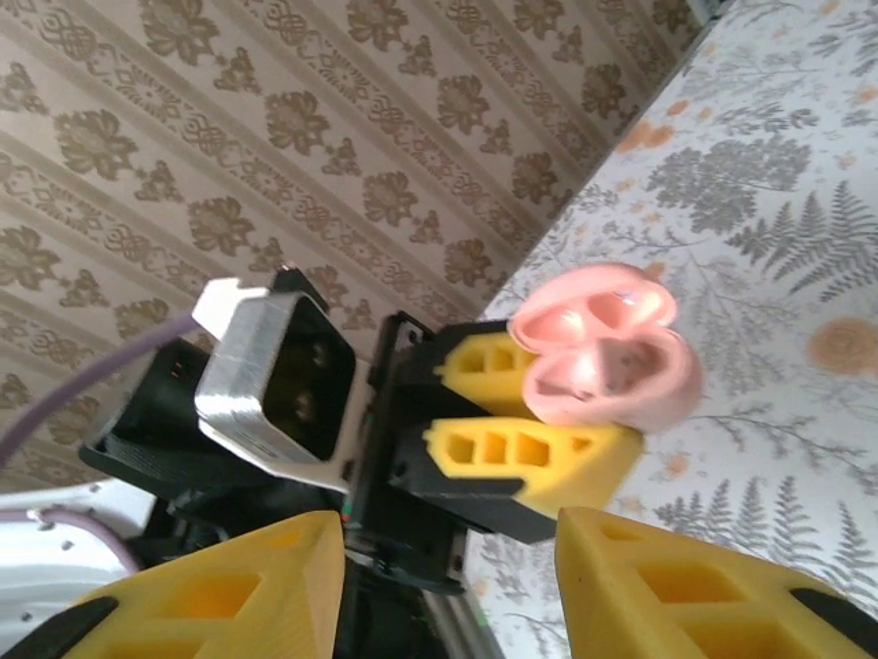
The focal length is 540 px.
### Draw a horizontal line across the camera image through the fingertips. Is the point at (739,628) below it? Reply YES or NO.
YES.

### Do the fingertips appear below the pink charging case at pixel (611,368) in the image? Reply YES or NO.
YES.

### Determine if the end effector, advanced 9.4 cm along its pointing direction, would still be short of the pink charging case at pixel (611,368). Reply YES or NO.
NO.

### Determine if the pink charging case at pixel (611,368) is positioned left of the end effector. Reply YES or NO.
NO.

